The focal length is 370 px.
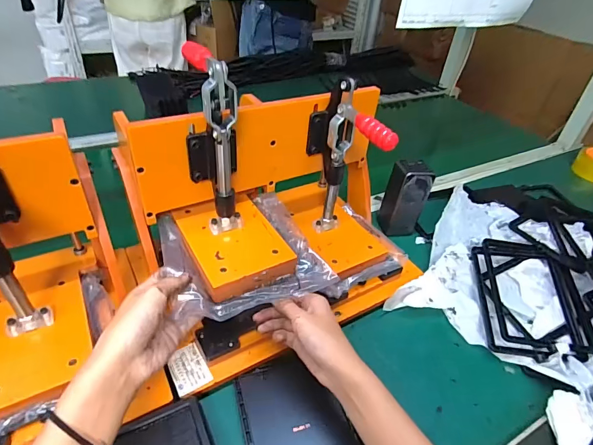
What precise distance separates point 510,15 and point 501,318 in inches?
20.04

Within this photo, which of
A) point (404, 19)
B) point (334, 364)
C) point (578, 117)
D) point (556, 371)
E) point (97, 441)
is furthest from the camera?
point (578, 117)

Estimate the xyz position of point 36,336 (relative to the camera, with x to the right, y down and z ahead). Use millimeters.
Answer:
(-279, 122, 401)

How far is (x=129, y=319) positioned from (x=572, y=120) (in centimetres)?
115.1

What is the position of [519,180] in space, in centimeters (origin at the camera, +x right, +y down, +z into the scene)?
(56.0, -10.6, 94.0)

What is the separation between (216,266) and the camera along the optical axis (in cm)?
40.5

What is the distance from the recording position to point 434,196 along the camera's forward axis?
27.59 inches

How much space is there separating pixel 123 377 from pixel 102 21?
228.9cm

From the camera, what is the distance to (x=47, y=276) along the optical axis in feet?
1.466

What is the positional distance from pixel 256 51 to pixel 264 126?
3.685 ft

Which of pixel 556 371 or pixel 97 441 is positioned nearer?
pixel 97 441

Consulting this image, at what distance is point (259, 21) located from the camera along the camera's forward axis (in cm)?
136.3

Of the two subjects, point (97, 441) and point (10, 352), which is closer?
point (97, 441)

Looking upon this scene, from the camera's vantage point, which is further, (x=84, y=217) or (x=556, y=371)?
(x=556, y=371)

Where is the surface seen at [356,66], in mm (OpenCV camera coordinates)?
(221, -571, 1371)

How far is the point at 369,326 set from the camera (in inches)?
19.99

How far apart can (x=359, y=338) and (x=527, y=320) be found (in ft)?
0.784

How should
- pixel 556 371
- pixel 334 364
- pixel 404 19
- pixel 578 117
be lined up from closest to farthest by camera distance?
1. pixel 334 364
2. pixel 556 371
3. pixel 404 19
4. pixel 578 117

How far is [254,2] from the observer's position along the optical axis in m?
1.341

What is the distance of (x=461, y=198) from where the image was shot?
2.278ft

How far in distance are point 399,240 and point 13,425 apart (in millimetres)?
575

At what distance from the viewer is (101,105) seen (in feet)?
6.307

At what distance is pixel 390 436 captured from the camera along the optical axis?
323 mm
